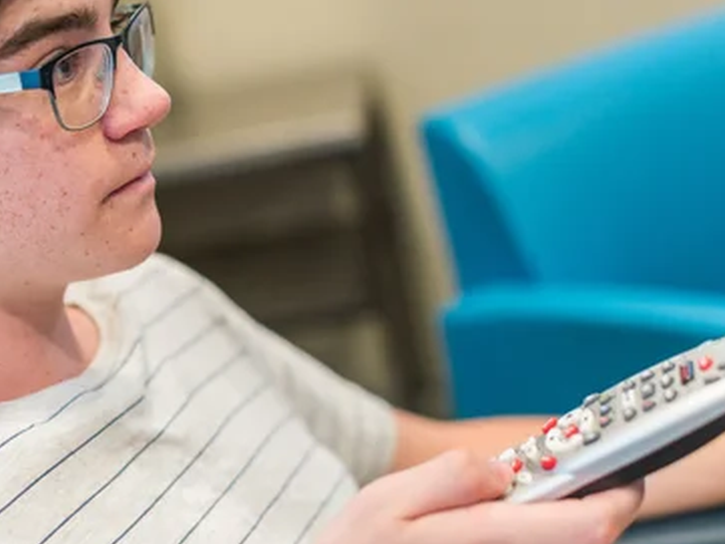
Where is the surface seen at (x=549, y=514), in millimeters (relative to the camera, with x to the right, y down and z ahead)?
(102, 133, 711)

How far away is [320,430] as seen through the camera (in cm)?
110

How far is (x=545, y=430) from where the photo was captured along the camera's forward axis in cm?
80

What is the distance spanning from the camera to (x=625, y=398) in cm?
78

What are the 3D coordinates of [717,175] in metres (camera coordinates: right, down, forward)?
(0.40, -0.11, 1.45)

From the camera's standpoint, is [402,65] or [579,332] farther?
[402,65]

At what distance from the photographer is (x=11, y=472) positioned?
0.80 meters

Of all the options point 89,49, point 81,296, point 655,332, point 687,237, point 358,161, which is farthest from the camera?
point 358,161

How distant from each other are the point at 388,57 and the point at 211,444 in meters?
1.39

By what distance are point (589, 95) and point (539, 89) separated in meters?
0.06

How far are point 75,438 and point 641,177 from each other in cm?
78

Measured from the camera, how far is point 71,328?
93cm

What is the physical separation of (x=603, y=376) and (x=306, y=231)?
1.13m

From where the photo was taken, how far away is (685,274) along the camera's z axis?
1431 millimetres

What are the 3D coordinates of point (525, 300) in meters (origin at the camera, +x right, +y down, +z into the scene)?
(0.16, 0.03, 1.30)

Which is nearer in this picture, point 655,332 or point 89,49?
point 89,49

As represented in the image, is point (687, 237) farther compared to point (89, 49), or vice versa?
point (687, 237)

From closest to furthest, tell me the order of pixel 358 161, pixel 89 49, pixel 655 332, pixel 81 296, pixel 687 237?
pixel 89 49, pixel 81 296, pixel 655 332, pixel 687 237, pixel 358 161

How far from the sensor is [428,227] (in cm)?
235

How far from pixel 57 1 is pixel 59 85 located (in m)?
0.05

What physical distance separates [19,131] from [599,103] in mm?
778

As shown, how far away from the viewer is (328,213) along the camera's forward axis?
90.9 inches

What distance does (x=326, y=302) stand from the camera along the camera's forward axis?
7.32 feet
